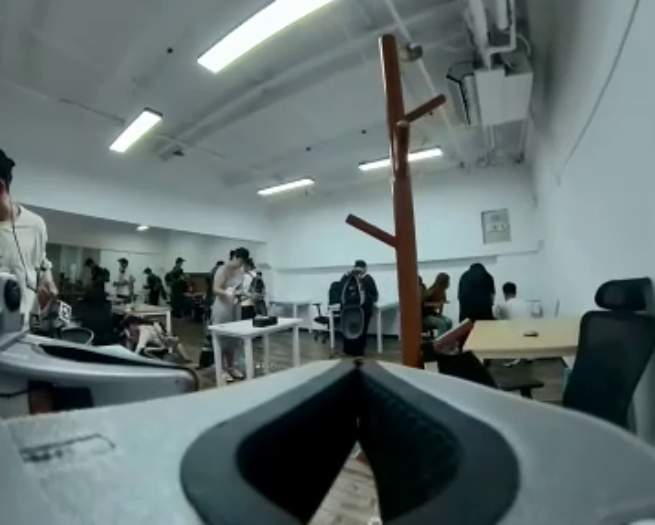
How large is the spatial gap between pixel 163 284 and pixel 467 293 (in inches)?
241.61

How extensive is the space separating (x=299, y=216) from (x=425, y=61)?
4.219 metres

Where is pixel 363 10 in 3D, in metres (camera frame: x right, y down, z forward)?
(0.261, -2.272, 1.876)

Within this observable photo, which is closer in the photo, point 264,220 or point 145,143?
point 145,143

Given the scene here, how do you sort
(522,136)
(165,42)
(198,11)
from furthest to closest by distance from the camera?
(522,136), (165,42), (198,11)

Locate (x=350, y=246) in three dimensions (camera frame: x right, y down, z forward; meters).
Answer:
(0.454, -0.324, 5.512)

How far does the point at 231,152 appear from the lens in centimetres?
458.3

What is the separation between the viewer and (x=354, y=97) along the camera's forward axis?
310.8cm

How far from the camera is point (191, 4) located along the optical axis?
1.837m

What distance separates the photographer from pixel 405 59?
1.691 metres

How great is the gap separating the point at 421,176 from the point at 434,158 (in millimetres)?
564

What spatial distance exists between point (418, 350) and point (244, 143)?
468.6 centimetres

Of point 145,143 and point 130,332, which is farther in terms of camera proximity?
point 145,143

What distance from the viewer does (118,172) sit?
4.127 meters

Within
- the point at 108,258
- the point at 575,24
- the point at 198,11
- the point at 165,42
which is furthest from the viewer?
the point at 108,258

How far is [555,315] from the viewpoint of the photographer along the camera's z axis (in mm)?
2891

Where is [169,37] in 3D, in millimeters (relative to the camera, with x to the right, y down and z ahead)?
(-1775, -2294, 2197)

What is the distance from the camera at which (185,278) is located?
19.103 feet

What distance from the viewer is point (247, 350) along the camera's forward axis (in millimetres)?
2755

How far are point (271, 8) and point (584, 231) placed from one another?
281.1cm

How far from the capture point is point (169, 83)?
9.436 ft

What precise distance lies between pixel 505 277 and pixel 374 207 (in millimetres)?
2734
